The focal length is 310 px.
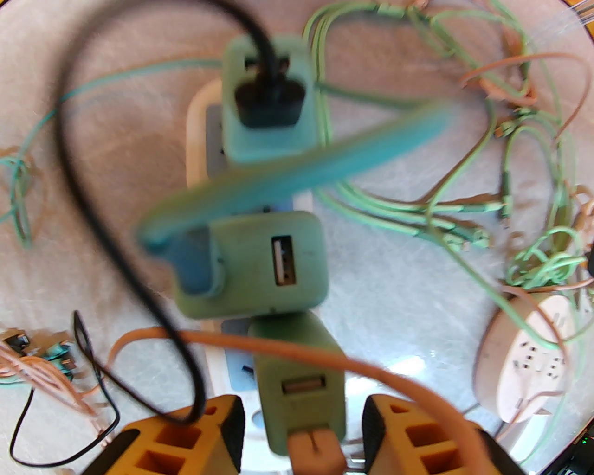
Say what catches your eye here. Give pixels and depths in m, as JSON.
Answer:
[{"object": "green plug", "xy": [300, 371], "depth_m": 0.080}]

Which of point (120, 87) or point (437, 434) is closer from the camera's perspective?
point (437, 434)

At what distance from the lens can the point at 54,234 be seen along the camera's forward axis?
134mm

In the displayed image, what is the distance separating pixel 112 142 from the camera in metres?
0.138

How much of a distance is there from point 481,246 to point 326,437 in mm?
153

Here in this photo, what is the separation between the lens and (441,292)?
169mm

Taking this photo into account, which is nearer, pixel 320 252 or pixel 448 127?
pixel 320 252

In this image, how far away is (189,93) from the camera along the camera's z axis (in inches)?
5.66

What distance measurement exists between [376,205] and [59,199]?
177 millimetres

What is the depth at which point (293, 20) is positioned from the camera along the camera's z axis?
150 mm

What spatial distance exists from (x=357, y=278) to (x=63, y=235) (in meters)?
0.165

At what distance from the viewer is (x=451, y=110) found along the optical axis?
16.6 cm

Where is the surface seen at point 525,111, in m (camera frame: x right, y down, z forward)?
(0.181, -0.107, 0.170)

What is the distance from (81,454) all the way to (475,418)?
29.3 cm

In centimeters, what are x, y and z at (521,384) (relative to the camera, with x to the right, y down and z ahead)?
(15.8, 9.5, 15.2)

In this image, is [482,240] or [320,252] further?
[482,240]

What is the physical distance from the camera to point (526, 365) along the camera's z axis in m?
0.152

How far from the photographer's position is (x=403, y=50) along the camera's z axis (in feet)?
0.526
